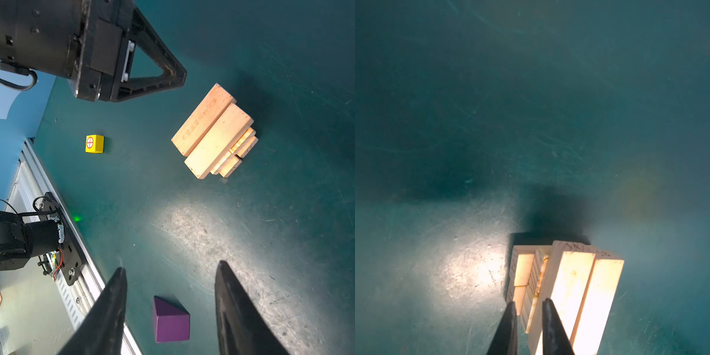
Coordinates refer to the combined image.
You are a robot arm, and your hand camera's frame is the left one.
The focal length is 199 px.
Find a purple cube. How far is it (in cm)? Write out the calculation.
Location: (170, 319)
Opposite edges: (152, 319), (190, 319)
Apparent span = 190 - 152 = 38 px
Real span: about 4.6 cm
Depth = focal length * real span / apparent span = 199 * 4.6 / 38 = 24.1 cm
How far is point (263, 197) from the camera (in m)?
0.209
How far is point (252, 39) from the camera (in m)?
0.228
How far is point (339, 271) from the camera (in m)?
0.170
